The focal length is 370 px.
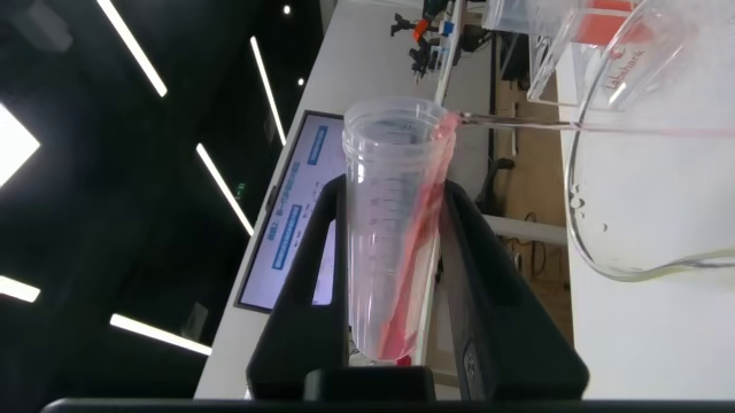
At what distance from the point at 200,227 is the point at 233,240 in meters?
0.809

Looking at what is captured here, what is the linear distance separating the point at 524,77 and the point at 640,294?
3060 mm

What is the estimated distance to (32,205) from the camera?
3.992 metres

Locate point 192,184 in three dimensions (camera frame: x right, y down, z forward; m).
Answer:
(-2.610, -0.324, 5.713)

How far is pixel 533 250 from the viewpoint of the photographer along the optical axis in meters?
2.327

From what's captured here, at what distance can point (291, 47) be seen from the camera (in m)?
6.608

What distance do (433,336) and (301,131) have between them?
8.907ft

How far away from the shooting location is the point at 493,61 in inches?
173.35

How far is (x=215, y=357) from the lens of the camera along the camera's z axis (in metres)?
2.949

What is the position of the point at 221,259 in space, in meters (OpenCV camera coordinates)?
(-2.495, 0.976, 6.587)

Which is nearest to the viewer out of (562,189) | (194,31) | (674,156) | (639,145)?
(674,156)

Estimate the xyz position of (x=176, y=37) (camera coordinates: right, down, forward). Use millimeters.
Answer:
(-2442, -2217, 4854)

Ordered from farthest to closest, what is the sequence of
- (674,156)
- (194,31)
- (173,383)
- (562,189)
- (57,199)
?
(173,383), (194,31), (57,199), (562,189), (674,156)

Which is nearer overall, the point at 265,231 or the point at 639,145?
the point at 639,145

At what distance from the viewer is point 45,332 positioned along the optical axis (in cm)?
438.6

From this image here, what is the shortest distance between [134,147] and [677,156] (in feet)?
18.283

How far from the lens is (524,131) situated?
2898 mm

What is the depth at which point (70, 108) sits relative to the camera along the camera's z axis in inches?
159.01

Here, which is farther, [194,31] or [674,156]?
[194,31]

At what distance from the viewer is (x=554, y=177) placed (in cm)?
219.5

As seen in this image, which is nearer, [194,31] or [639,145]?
[639,145]

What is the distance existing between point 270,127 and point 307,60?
1.437 m

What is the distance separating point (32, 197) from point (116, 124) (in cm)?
119.5
